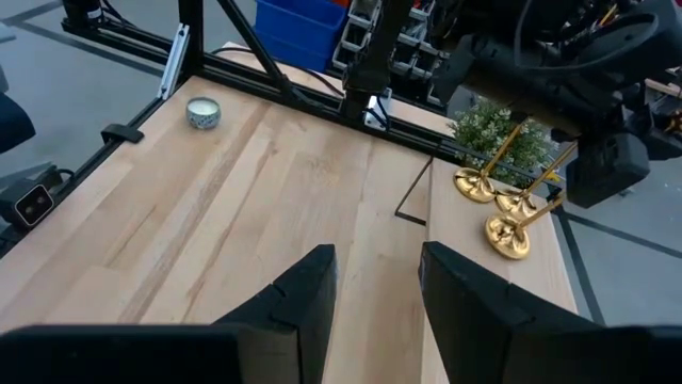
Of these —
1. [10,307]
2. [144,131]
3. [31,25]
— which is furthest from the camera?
[31,25]

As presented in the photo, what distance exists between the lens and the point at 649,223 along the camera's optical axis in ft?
8.18

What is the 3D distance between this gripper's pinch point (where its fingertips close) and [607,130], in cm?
26.2

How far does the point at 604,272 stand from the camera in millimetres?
2004

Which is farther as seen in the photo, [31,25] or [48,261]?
[31,25]

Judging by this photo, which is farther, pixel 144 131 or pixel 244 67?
pixel 244 67

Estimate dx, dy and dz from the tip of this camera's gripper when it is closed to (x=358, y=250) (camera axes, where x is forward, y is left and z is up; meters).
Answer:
(0.464, -0.014, -0.072)

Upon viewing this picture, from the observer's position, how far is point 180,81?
2.399 feet

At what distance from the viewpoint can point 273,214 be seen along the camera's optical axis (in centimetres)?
57.3

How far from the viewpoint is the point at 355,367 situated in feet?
1.47

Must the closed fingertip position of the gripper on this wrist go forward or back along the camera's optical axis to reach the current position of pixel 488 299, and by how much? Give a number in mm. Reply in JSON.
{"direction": "back", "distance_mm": 42}

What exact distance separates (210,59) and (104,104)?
1.26 meters

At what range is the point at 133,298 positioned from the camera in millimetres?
430

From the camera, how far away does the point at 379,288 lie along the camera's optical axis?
1.759 ft

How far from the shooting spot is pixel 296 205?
1.963 feet

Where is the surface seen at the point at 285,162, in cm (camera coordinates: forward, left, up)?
(66.0, 11.2, 6.2)

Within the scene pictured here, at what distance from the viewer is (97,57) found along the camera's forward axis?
1.88 meters

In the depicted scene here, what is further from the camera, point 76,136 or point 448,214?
point 76,136

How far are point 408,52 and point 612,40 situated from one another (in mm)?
2236

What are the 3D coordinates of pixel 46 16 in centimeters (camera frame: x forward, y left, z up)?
(200.5, 174.2, 104.7)

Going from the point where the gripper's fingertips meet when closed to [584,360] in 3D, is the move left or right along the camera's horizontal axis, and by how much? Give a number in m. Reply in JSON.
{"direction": "right", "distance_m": 0.019}

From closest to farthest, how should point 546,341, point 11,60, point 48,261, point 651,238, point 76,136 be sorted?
point 546,341
point 48,261
point 76,136
point 11,60
point 651,238

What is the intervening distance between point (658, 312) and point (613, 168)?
2381 mm

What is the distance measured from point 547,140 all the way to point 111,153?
74.7cm

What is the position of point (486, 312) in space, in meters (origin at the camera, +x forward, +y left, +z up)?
(0.064, -0.027, -0.022)

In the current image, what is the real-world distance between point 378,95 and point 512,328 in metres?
0.74

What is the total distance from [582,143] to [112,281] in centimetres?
53.7
